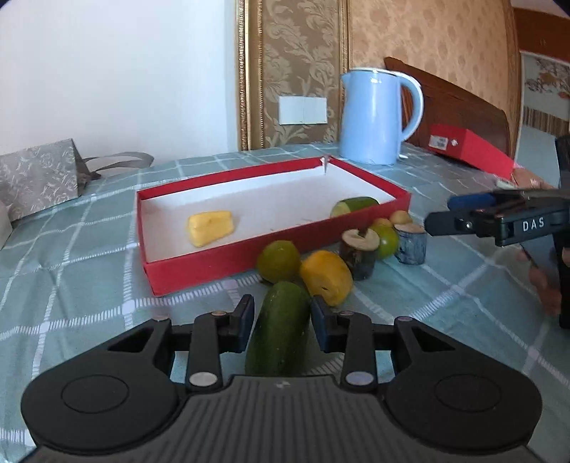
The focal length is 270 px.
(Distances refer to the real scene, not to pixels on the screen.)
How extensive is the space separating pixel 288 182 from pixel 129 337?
14.79 inches

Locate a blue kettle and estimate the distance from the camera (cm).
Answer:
(374, 117), 54.8 cm

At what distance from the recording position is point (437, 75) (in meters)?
1.04

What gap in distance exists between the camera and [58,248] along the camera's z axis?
10.17 inches

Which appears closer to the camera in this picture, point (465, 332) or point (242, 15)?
point (465, 332)

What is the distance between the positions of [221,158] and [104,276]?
0.45m

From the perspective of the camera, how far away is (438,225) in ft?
0.61

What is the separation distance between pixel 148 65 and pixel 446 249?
82.6 cm

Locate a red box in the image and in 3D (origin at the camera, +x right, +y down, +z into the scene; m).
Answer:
[249,256], at (-0.028, 0.016, 0.225)

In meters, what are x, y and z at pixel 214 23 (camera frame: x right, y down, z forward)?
(-0.205, -0.650, 0.595)

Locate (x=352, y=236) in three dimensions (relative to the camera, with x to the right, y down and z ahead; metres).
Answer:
(0.061, -0.001, 0.227)

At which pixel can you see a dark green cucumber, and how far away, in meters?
[281,334], 0.125 meters

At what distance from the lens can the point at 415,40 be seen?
2.919ft

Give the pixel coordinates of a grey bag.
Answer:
(35, 178)

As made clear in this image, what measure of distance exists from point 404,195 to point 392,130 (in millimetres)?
344

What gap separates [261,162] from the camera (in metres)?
0.56

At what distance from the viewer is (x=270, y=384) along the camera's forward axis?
0.189 ft

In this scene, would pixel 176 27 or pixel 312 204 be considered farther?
pixel 176 27

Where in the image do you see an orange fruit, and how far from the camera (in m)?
(326, 277), 0.193 m

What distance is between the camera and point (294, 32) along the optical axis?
63.8 cm

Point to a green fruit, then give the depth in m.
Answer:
[279,261], 0.206 m

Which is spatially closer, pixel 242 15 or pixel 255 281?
pixel 255 281

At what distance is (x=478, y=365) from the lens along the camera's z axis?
0.175ft
